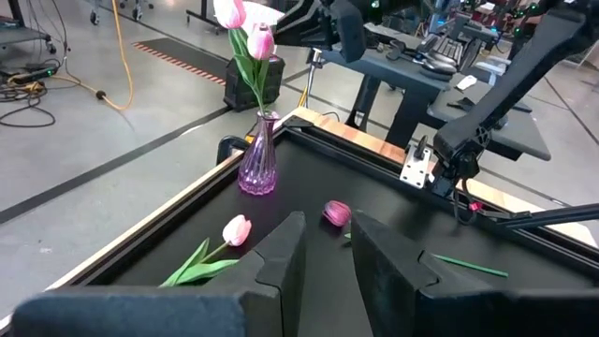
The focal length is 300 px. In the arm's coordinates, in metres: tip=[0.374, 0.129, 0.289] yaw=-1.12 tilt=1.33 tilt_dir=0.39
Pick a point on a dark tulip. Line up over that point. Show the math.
Dark tulip: pixel (338, 214)
Spot straight below the gripper: below the picture
Offset right in the picture ≈ 0.107 m
Offset up in the picture ≈ 0.297 m
Picture right, in the arm's axes = (cos(yaw), sin(yaw)) = (cos(-1.12), sin(-1.12)) = (0.436, -0.900)
Picture up, in the arm's axes = (-sin(yaw), cos(yaw)) = (0.900, 0.436)
Move = offset right · picture right + offset up · picture up = 0.107 · (0.436, -0.900) + 0.297 · (0.900, 0.436) = (0.314, 0.033) m
Target = tip + move = (0.374, 0.129) + (0.314, 0.033) = (0.688, 0.162) m
Distance to move = √(0.314² + 0.033²) = 0.316 m
Lined up before the move (within 0.02 m)? 0.316 ≥ 0.02, so no
